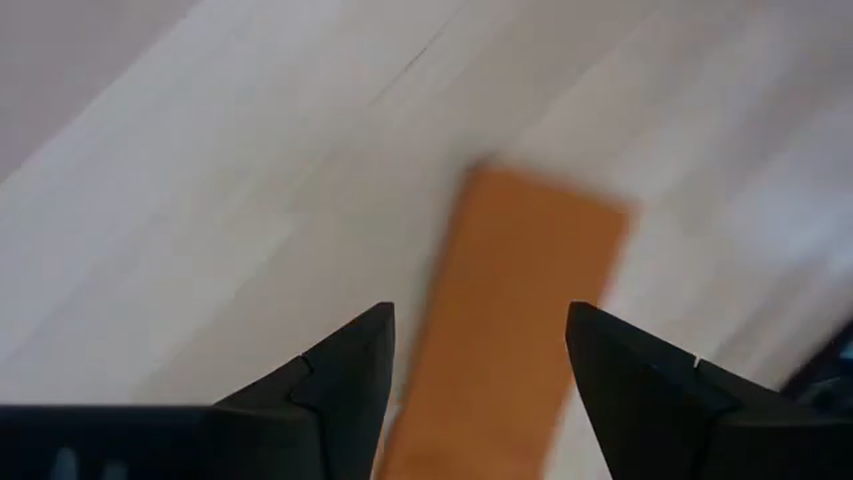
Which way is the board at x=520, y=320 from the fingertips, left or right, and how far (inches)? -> right: 1.7 inches
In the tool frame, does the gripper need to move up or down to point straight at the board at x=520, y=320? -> down
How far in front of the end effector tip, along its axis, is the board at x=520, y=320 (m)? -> approx. 0.133 metres
